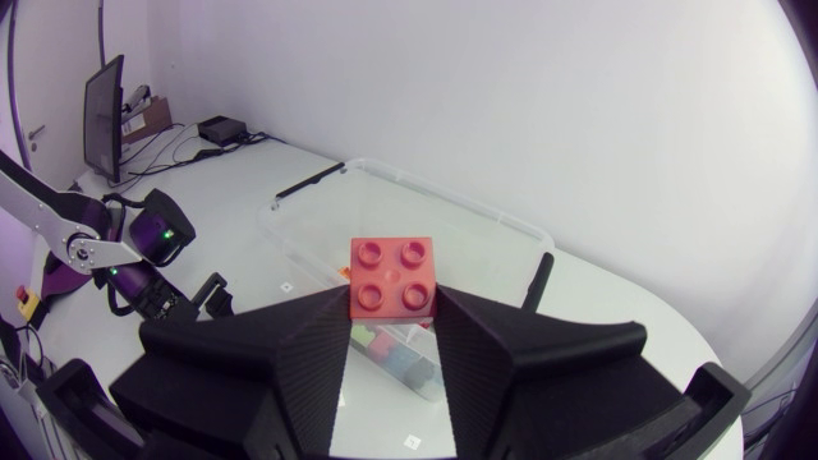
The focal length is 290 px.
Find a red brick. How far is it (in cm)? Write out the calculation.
Location: (393, 276)
Opposite edges: (349, 280), (435, 280)
Span in the image = 435 - 349 = 86 px
Physical span ≈ 2.9 cm
Depth = focal length × physical span / span in the image = 290 × 2.9 / 86 = 9.8 cm
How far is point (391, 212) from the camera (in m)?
0.402
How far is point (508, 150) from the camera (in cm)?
52.4
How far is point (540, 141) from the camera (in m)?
0.479
